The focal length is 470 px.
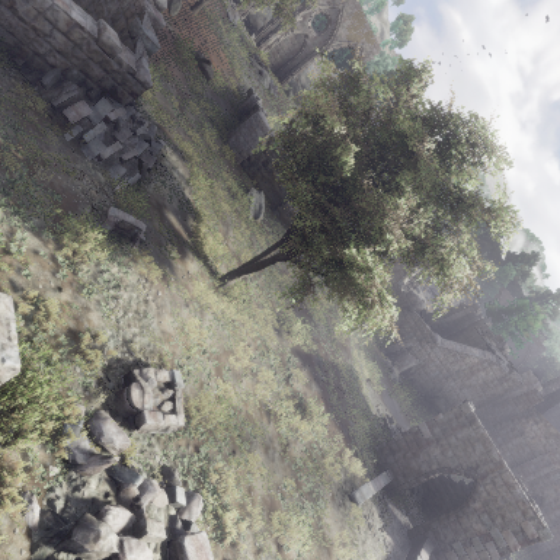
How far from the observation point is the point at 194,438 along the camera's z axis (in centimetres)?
1157

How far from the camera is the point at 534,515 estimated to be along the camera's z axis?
1882 centimetres

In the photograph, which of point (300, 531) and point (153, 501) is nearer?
point (153, 501)

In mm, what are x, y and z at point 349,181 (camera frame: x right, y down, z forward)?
(1925, -2714, 13153)

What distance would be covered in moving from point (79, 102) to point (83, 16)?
221 centimetres

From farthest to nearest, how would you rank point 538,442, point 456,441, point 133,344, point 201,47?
point 538,442 → point 201,47 → point 456,441 → point 133,344

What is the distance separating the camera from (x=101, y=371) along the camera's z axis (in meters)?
9.88

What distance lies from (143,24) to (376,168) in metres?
8.62

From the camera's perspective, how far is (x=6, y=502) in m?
6.75

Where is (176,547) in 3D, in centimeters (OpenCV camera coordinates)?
(-199, 515, 864)

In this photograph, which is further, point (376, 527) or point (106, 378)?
point (376, 527)

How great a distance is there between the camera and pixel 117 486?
27.9ft

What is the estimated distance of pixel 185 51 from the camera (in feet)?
82.3

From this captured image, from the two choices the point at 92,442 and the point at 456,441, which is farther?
the point at 456,441

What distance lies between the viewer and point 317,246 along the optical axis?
1277 cm

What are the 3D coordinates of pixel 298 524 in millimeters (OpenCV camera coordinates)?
(517, 6871, 12719)

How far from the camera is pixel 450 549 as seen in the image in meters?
19.7

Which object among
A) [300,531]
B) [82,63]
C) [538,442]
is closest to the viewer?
[300,531]

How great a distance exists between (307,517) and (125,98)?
46.0 feet

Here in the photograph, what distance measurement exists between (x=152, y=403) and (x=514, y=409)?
3629 cm

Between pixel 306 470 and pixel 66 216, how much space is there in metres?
10.6

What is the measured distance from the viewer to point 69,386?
9019mm

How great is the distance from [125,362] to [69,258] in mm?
2820
